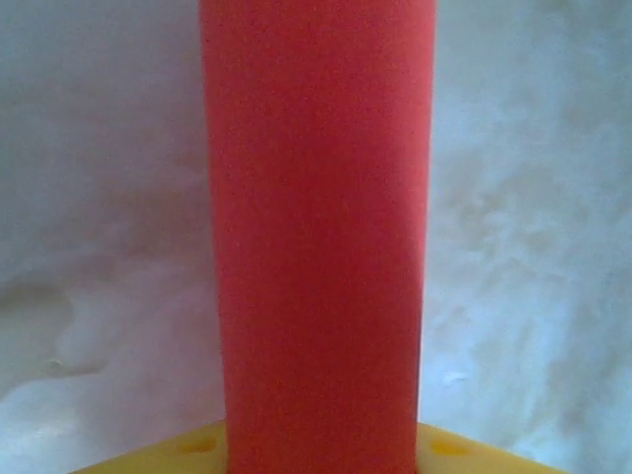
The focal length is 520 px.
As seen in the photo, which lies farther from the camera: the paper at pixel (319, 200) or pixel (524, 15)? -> The farther one is pixel (524, 15).
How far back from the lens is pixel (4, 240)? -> Roughly 4.3 inches.
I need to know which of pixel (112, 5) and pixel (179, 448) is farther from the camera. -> I'd go with pixel (112, 5).
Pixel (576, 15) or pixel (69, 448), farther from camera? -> I'd go with pixel (576, 15).
